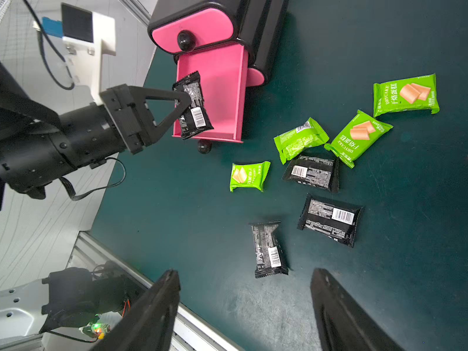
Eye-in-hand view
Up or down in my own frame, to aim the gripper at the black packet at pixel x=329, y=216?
Move down.
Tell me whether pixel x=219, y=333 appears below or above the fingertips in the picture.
In the picture, pixel x=219, y=333 is below the fingertips.
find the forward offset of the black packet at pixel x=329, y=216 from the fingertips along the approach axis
The black packet at pixel x=329, y=216 is 17.0 cm ahead.
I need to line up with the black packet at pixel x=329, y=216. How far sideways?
My estimate is 12.9 cm to the right.
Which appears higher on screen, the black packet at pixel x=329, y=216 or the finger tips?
In the frame, the black packet at pixel x=329, y=216 appears higher than the finger tips.
